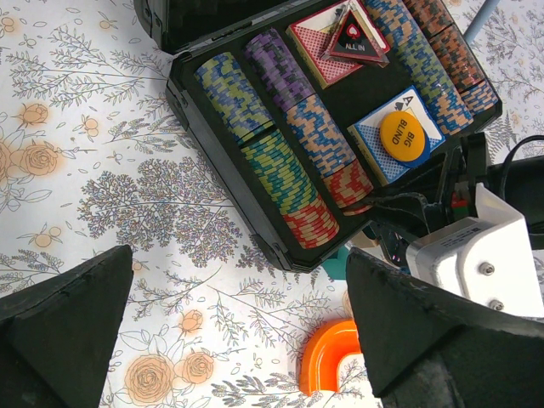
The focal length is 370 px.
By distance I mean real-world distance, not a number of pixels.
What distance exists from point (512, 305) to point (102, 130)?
311 millimetres

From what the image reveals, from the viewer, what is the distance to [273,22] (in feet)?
1.083

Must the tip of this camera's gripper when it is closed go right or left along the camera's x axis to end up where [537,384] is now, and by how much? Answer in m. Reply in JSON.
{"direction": "right", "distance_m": 0.054}

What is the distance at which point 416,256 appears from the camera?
0.183 meters

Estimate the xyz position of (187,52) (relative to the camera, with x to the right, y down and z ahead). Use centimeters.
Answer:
(-6.9, -12.3, 29.3)

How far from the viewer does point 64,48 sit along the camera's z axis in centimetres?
30.7

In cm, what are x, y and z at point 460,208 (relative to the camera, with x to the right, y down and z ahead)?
(10.4, 0.3, 21.2)

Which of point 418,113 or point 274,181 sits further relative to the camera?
point 418,113

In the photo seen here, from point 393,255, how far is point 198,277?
0.188m

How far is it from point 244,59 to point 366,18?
0.448 feet

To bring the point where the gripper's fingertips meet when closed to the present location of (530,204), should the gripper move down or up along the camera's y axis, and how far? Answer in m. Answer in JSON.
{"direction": "up", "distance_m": 0.020}

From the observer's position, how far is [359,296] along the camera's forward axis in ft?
0.427

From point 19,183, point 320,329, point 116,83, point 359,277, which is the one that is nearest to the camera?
point 359,277

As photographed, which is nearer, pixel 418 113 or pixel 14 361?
pixel 14 361

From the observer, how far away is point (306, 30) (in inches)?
13.36

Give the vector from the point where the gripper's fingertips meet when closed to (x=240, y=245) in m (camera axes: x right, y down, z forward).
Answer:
(-0.016, 0.019, 0.195)

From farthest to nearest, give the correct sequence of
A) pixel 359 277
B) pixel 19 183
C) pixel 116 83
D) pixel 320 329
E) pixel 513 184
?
pixel 320 329, pixel 116 83, pixel 19 183, pixel 513 184, pixel 359 277

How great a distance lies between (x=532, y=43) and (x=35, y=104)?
0.672 metres

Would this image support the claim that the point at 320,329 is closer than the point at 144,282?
No

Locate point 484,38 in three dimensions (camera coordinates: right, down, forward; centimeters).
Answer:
(29.7, -23.2, 53.7)

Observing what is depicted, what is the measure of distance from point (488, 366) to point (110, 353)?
10.9 cm

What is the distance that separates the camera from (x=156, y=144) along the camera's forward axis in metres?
0.327

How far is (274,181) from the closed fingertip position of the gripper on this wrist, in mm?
156

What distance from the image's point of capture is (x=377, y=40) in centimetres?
36.9

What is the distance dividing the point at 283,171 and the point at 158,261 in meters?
0.133

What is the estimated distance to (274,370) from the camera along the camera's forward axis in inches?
13.25

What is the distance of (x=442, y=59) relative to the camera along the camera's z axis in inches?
16.15
